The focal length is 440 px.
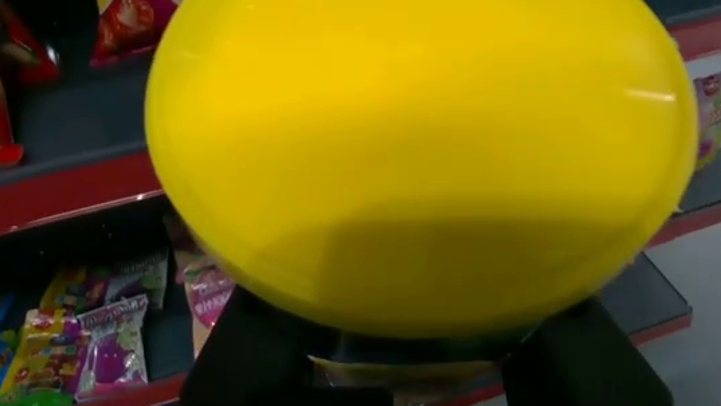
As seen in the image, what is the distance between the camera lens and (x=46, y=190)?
36.4cm

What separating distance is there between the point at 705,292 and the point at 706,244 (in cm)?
18.1

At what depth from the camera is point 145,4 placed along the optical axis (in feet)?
1.499

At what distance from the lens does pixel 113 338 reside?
682mm

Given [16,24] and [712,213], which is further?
[712,213]

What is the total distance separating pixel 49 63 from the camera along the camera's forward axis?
0.483 meters

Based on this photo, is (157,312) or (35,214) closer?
(35,214)

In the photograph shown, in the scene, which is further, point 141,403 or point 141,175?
point 141,403

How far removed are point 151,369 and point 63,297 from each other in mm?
237

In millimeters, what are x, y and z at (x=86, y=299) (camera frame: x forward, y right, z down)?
(760, -476, 167)

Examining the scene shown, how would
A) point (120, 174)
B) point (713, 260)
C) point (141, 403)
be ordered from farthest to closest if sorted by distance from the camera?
point (713, 260)
point (141, 403)
point (120, 174)

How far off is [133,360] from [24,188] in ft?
1.296

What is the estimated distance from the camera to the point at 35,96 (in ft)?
1.505

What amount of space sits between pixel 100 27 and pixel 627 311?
1236mm

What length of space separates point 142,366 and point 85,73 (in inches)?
16.93

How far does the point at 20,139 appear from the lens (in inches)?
15.68

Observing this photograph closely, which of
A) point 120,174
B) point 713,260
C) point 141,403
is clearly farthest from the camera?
point 713,260

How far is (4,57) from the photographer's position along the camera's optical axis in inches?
18.18

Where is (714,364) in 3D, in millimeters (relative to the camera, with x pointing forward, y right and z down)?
(1147, 946, 431)

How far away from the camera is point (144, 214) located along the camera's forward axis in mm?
822

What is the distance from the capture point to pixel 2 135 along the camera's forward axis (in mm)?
381

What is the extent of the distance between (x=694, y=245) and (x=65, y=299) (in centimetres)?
167.2

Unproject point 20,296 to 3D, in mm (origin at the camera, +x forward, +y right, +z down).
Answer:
(798, -620, 170)
